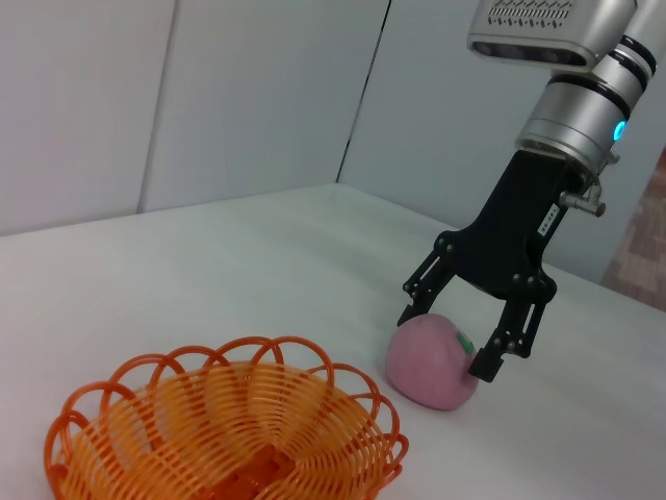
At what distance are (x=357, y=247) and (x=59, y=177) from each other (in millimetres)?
308

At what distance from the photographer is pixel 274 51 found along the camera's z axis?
2.216 feet

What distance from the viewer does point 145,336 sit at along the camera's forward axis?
0.40 meters

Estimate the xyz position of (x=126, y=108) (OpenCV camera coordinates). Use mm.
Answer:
(-167, -120, 532)

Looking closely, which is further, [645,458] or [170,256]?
[170,256]

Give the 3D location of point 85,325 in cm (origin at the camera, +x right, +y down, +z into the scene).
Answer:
(-15.0, 4.5, 39.8)

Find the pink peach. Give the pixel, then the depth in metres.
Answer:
(429, 359), 0.402 metres

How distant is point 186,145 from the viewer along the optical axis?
618 millimetres

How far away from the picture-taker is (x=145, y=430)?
288 mm

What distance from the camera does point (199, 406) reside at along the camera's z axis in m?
0.31

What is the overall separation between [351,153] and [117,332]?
597 millimetres

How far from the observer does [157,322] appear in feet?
1.39

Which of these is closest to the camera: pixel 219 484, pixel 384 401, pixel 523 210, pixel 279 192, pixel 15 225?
pixel 219 484

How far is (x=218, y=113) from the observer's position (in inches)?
25.06

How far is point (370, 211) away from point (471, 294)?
23.7 centimetres

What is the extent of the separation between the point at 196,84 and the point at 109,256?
0.19 m

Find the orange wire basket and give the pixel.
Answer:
[225, 433]

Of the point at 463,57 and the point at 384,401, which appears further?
the point at 463,57

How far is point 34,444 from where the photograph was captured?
29.4 cm
